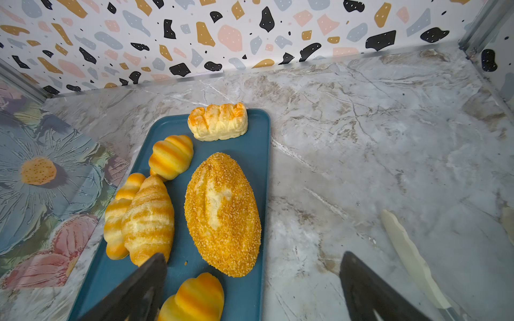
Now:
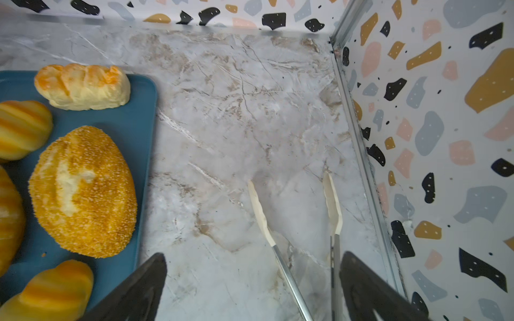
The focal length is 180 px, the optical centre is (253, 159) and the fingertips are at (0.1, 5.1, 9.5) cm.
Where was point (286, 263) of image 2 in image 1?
out of view
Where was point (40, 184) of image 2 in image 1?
[196, 198]
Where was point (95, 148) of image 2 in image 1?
[230, 169]
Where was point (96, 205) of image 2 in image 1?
[234, 221]
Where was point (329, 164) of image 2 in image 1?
[507, 198]
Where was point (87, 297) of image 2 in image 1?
[219, 315]
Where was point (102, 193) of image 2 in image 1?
[238, 211]
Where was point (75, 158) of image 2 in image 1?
[218, 178]
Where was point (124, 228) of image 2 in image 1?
[254, 249]
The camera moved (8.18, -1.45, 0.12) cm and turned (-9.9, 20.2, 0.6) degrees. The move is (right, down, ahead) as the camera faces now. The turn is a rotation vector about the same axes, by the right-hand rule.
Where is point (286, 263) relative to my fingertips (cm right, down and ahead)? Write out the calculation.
In image 1: out of view, so can't triangulate
Depth by eye ≈ 26.1 cm
Right of the camera ≈ 4.9 cm
Down from the camera ≈ 14.0 cm
Offset = (right, down, depth) − fingertips = (4.9, 14.0, 26.1) − (0.1, 5.1, 9.5) = (4.8, 8.9, 16.6) cm
Is that point where the fingertips would close? no
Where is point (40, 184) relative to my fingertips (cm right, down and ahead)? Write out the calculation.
In image 1: (196, 198)
Lens distortion: small
Without the rotation = (196, 198) rotated by (9.9, -20.2, -0.6) degrees = (117, 172)
Shift in x = 117 − 40 = 77 px
Pixels from centre = 117 − 253 = -136 px
Depth = (focal length × move right − pixels from centre × move ahead) / shift = (180 × 8.18 − (-136) × 0.12) / 77 = (1472.4 − (-16.32)) / 77 = 1488.72 / 77 = 19.3 cm
Right of the camera ≈ -22.9 cm
Down from the camera ≈ 2.5 cm
Offset = (right, down, depth) − fingertips = (-22.9, 2.5, 19.3) − (0.1, 5.1, 9.5) = (-23.0, -2.6, 9.8) cm
Is that point where the fingertips would close? no
